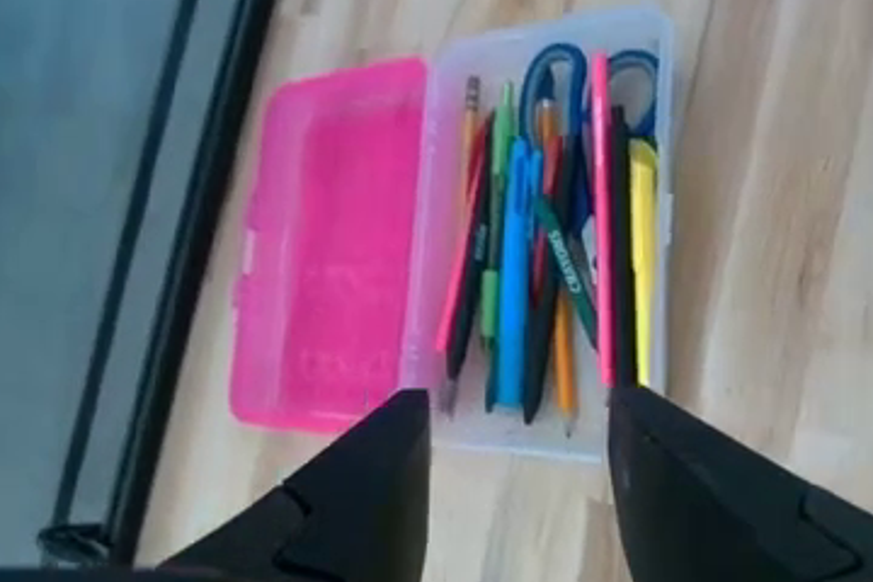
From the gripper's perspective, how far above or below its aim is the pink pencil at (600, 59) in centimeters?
3.0 up
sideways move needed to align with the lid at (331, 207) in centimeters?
8.8 to the left
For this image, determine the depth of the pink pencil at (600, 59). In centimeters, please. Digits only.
38.6
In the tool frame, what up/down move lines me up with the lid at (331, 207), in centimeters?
6.6 down
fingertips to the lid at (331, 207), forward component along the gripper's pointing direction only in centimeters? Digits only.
38.9
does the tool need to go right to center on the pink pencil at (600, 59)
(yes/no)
yes
